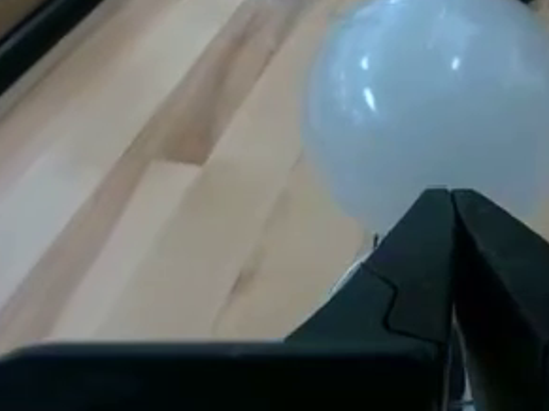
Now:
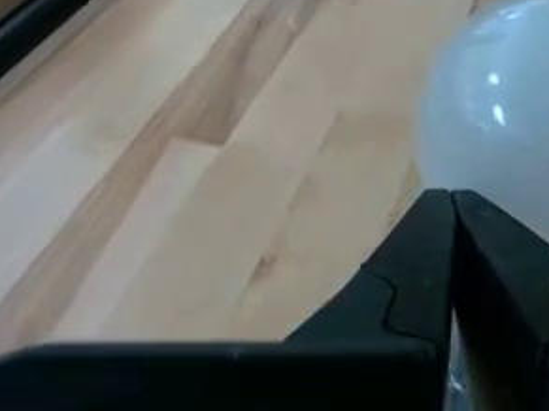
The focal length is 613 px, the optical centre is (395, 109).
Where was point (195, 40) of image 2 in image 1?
[176, 62]
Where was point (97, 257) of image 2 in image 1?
[79, 281]
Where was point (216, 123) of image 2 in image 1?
[195, 143]
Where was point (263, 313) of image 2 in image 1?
[244, 326]
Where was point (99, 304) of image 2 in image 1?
[81, 327]
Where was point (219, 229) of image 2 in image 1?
[199, 247]
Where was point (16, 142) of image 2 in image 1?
[1, 171]
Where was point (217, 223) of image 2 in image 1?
[197, 242]
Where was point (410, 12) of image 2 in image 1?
hidden
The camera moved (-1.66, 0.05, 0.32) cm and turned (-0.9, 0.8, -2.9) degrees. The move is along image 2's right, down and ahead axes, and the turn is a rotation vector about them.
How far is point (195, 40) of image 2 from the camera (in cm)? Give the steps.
In image 1: (176, 62)
Lens distortion: small
With the camera's turn undone = (176, 62) rotated by (0.9, -0.8, 2.9) degrees = (169, 41)
Disparity in x = 169 − 195 = -26 px
Pixels from centre = 169 − 395 = -226 px
Depth = (focal length × move right − pixels from centre × move ahead) / disparity = (613 × (-1.66) − (-226) × 0.32) / (-26) = (-1017.58 − (-72.32)) / (-26) = -945.26 / (-26) = 36.4 cm
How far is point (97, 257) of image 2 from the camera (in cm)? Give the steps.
In image 1: (79, 281)
Lens distortion: small
With the camera's turn undone = (79, 281) rotated by (0.9, -0.8, 2.9) degrees = (61, 255)
Disparity in x = 61 − 97 = -36 px
Pixels from centre = 61 − 395 = -334 px
Depth = (focal length × move right − pixels from centre × move ahead) / disparity = (613 × (-1.66) − (-334) × 0.32) / (-36) = (-1017.58 − (-106.88)) / (-36) = -910.7 / (-36) = 25.3 cm
